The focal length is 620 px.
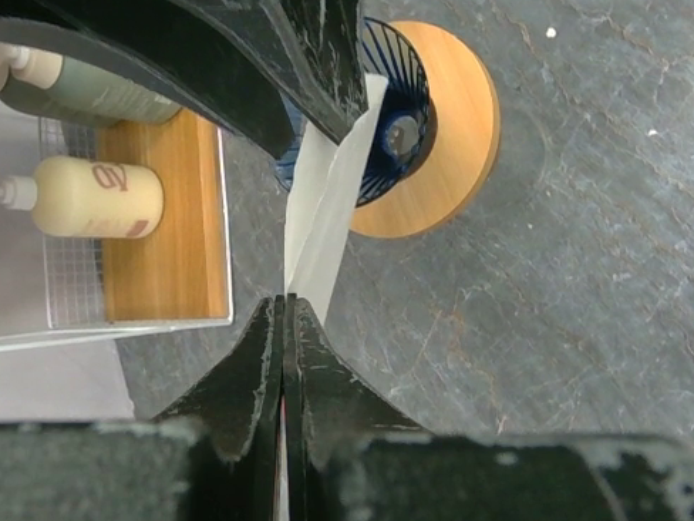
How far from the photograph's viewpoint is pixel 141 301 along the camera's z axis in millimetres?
657

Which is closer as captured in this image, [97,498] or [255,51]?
[97,498]

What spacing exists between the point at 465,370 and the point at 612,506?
0.46 meters

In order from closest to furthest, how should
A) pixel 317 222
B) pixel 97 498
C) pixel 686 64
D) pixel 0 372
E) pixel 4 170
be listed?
pixel 97 498
pixel 317 222
pixel 686 64
pixel 0 372
pixel 4 170

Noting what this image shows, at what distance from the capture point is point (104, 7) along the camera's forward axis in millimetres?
139

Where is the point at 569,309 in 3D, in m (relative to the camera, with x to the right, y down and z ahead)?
(0.151, 0.033, 0.437)

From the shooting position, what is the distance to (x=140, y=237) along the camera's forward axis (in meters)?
0.64

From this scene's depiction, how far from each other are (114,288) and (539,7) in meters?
0.51

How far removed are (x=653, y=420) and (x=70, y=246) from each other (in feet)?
1.92

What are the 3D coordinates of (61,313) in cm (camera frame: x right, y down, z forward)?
(-31.3, 5.9, 65.1)

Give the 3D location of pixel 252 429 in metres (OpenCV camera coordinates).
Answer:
(-0.011, 0.020, 0.074)

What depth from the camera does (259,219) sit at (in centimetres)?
58.1

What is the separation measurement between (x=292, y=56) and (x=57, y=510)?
0.13 metres

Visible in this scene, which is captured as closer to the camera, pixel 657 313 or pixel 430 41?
pixel 430 41

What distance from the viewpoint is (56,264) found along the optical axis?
655mm

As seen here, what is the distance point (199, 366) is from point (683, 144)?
0.47 metres

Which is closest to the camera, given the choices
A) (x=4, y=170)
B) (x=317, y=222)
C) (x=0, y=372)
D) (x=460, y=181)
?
(x=317, y=222)

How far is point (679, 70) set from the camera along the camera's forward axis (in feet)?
1.31

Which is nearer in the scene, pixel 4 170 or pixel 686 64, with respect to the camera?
pixel 686 64

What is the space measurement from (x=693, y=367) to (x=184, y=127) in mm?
483

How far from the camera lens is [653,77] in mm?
406

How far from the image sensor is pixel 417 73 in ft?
0.93

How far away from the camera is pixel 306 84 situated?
0.16m
